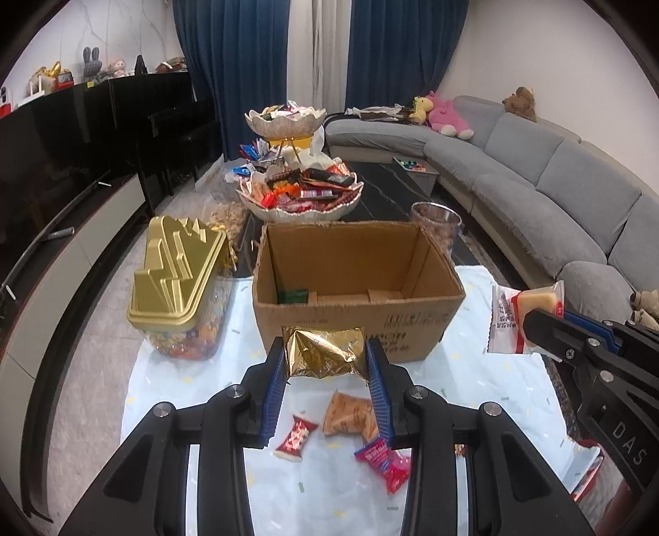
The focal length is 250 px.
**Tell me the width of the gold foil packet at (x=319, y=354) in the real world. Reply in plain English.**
About 2 centimetres, judging by the image.

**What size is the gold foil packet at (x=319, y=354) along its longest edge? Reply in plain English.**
I'd say 3 centimetres.

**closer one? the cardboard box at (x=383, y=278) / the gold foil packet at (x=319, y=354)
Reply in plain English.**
the gold foil packet

